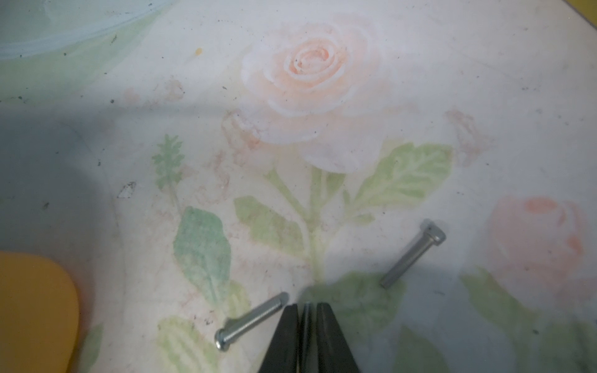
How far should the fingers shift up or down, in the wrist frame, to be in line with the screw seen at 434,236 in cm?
2.7 centimetres up
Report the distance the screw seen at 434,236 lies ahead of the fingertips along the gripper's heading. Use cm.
1.8 centimetres
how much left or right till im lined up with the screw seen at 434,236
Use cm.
6.1 centimetres right
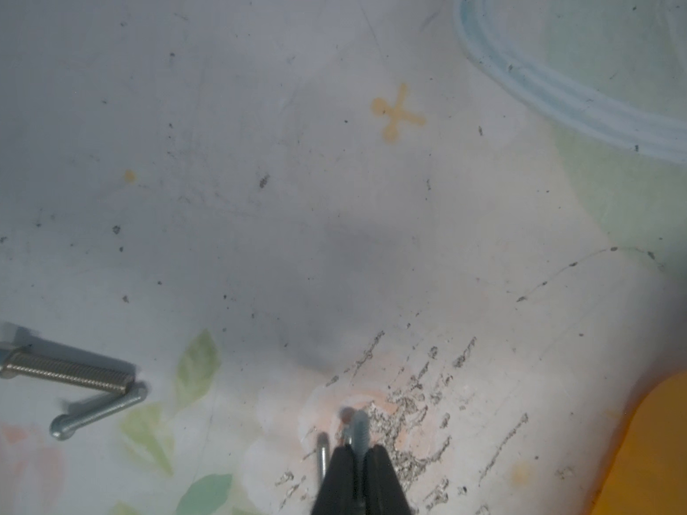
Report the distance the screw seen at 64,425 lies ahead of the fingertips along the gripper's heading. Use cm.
1.7 centimetres
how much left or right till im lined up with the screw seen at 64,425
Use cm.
11.5 centimetres left
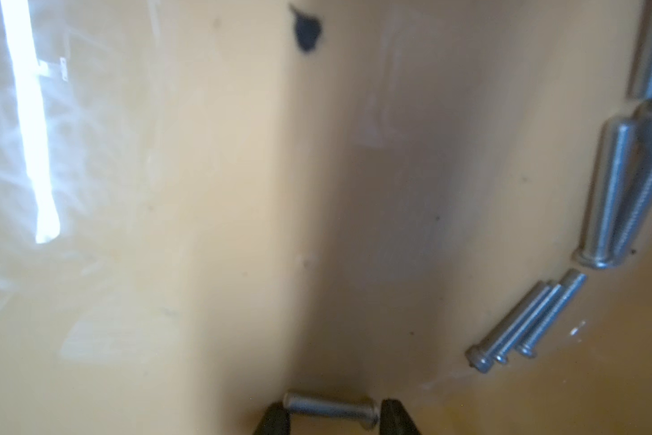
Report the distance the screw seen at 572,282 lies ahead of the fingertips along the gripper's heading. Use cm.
1.8 centimetres
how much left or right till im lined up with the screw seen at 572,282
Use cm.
7.6 centimetres right
